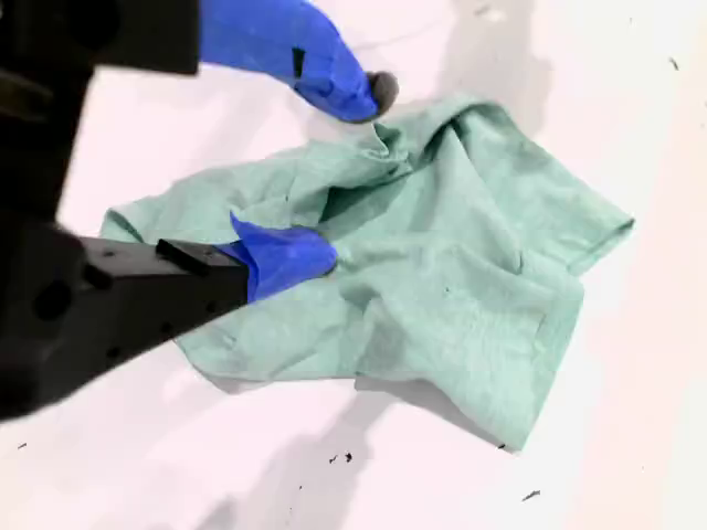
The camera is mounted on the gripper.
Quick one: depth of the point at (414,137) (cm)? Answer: The depth is 22.7 cm.
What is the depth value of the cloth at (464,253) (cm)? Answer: Its depth is about 20.5 cm.
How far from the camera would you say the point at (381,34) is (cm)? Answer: 31.1 cm, roughly.
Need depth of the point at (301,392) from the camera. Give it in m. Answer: About 0.218 m from the camera.
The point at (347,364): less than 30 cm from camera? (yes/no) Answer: yes
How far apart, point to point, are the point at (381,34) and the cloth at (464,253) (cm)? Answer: Around 19.2 cm, point to point.
